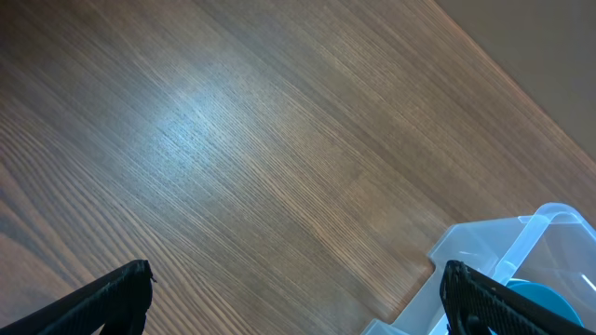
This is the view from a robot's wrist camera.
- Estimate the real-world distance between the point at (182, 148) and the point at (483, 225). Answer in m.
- 0.39 m
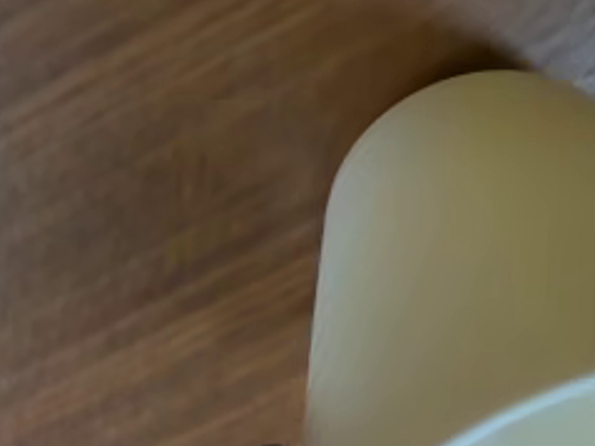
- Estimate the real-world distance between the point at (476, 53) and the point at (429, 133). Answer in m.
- 0.03 m
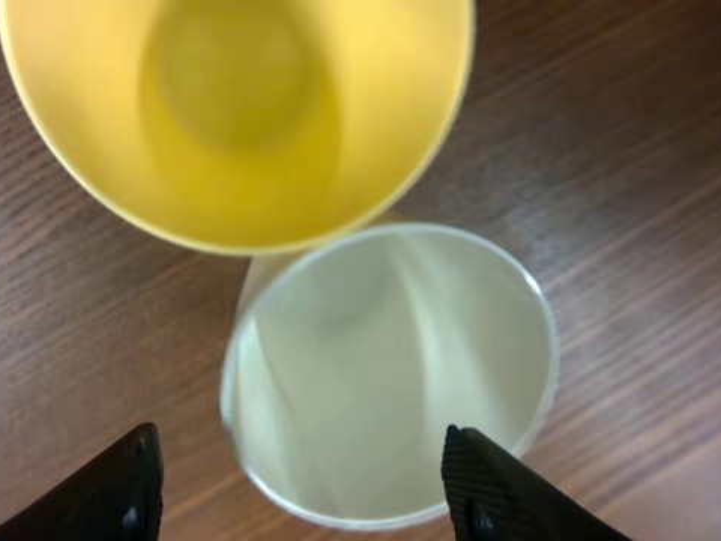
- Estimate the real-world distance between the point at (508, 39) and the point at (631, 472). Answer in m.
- 0.22 m
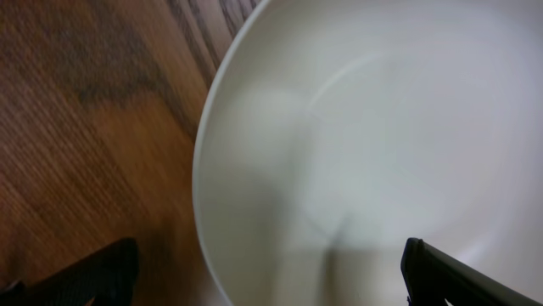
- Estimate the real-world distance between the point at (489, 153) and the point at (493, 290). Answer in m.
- 0.13 m
